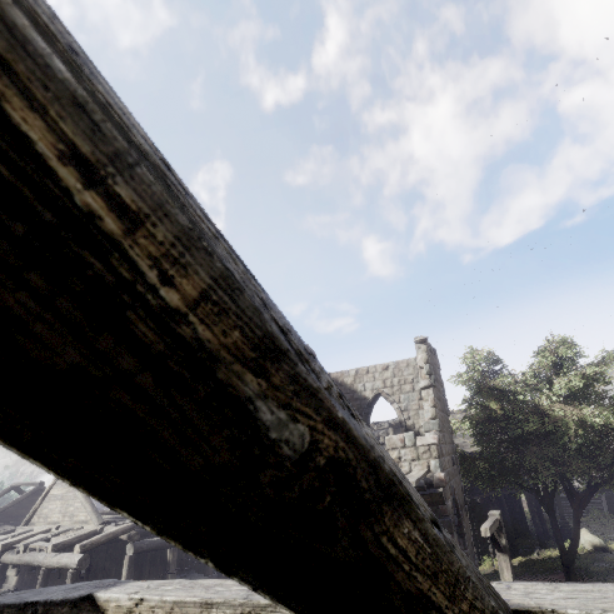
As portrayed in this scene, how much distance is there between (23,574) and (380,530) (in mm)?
30408

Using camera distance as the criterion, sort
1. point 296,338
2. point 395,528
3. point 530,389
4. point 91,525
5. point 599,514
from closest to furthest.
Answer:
point 296,338, point 395,528, point 530,389, point 91,525, point 599,514

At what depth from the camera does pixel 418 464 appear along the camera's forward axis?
12.1 metres

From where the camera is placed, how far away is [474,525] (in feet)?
75.5

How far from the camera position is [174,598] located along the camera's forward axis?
98.9 inches

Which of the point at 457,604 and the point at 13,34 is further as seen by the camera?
the point at 457,604

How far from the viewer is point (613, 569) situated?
676 inches

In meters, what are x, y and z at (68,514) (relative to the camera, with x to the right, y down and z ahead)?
(-12.91, 11.44, 22.24)

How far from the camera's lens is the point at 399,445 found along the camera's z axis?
12527 mm

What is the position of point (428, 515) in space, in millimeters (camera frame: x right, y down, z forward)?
(305, 523, 942)

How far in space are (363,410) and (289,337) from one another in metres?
19.2

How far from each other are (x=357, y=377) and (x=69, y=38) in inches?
778

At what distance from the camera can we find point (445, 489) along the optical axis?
11.7m

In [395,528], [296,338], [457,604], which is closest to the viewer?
[296,338]

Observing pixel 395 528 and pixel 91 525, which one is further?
pixel 91 525

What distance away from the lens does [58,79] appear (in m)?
0.43

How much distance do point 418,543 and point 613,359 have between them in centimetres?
2270

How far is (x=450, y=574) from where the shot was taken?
0.93 metres

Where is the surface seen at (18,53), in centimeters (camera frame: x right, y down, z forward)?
(-26, -23, 41)

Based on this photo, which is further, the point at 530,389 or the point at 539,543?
the point at 539,543

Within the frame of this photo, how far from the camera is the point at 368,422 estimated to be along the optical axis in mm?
18849

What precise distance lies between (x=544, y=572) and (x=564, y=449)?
7957 mm

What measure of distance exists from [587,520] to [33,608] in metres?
38.8
